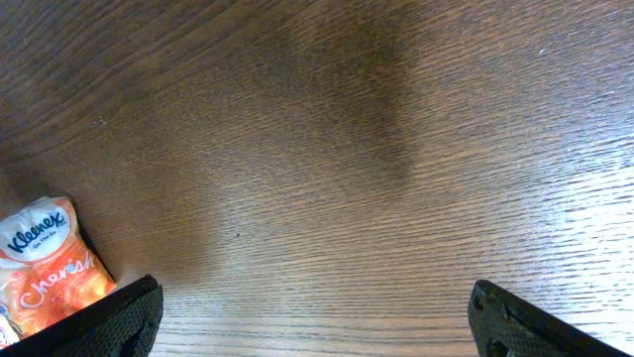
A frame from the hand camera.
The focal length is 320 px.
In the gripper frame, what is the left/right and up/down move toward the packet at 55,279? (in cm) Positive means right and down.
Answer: [-15.2, 6.1]
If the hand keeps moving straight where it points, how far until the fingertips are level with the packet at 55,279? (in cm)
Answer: 7.2
